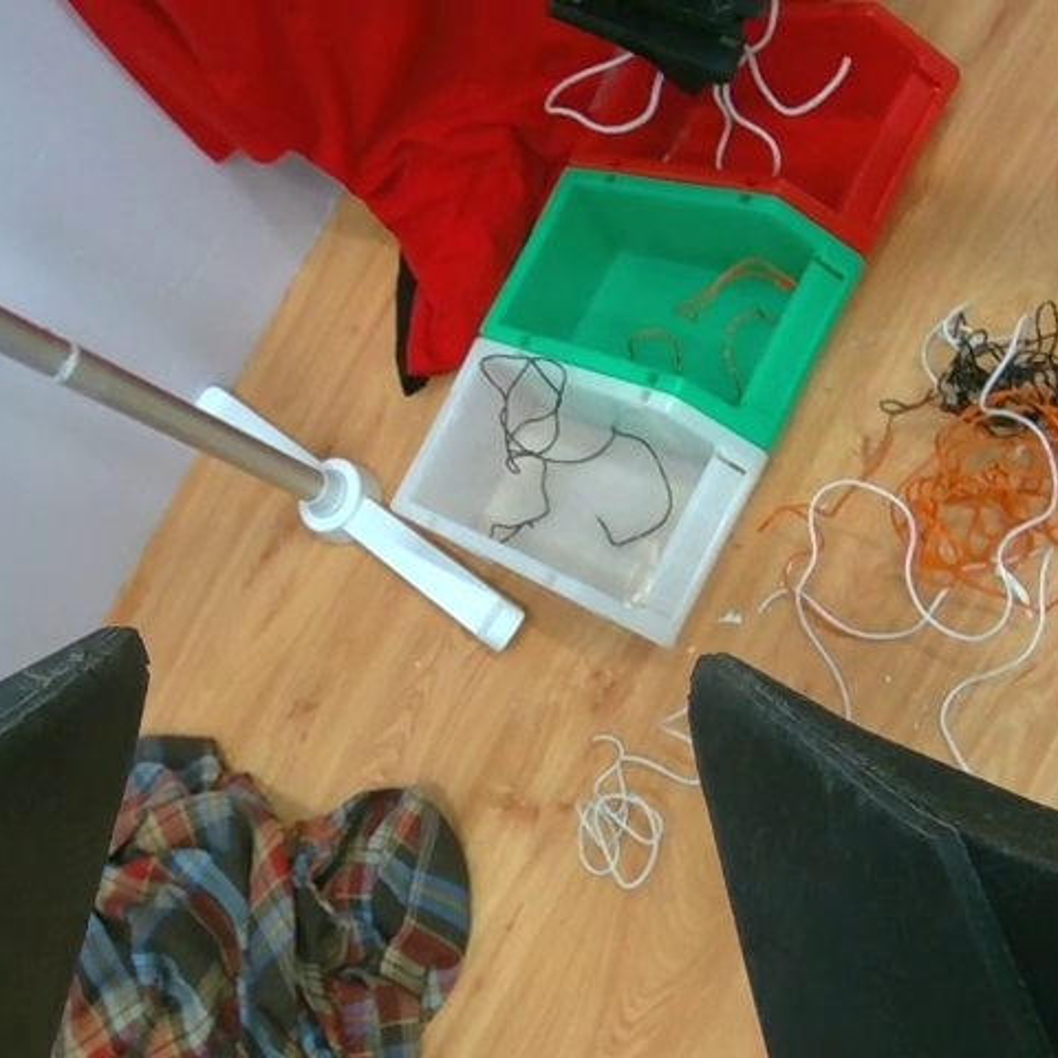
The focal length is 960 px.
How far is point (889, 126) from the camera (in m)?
0.522
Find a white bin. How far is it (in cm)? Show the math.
Pixel: (461, 497)
Opposite edges: (441, 412), (719, 546)
Size in pixels = sqrt((719 - 441)^2 + (546 - 412)^2) = 309 px
Physical size: about 18.3 cm
Depth = focal length * physical size / size in pixels = 960 * 18.3 / 309 = 56.9 cm
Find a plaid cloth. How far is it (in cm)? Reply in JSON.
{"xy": [274, 946], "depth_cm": 54.6}
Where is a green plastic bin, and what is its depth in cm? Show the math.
Pixel: (638, 241)
Opposite edges: (536, 229), (822, 345)
Size in pixels = sqrt((822 - 536)^2 + (345 - 229)^2) = 309 px
Physical size: about 18.4 cm
Depth = focal length * physical size / size in pixels = 960 * 18.4 / 309 = 57.2 cm
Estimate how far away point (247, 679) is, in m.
0.712
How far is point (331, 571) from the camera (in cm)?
70.1
